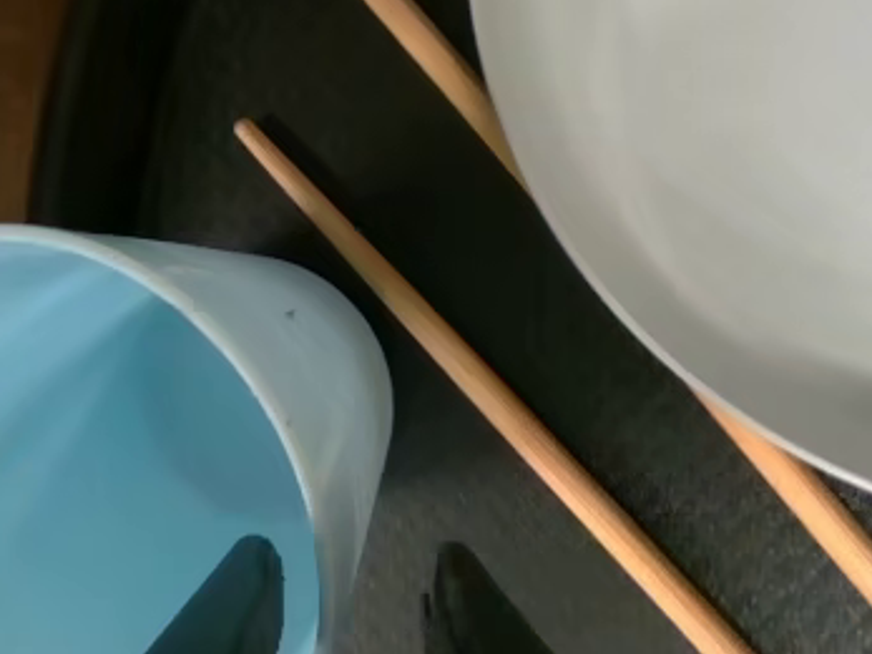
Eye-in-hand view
In the end effector's own frame, reaching the plate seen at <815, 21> takes a move of 3.0 inches to the right, 2.2 inches up and 2.6 inches forward.
The remaining forward travel before the fingers are even with the thin wooden chopstick seen at <820, 511> is 1.4 inches.
To bring the tool in line with the blue cup, nudge it left.
